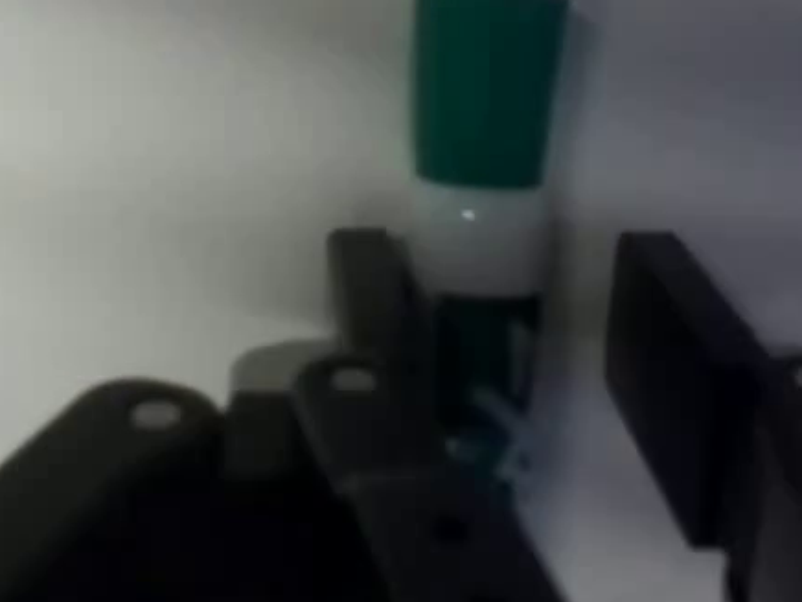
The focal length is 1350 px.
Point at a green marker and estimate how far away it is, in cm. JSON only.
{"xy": [486, 48], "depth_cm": 15.8}
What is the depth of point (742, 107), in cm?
17.3
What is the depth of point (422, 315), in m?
0.166
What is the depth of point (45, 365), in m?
0.179
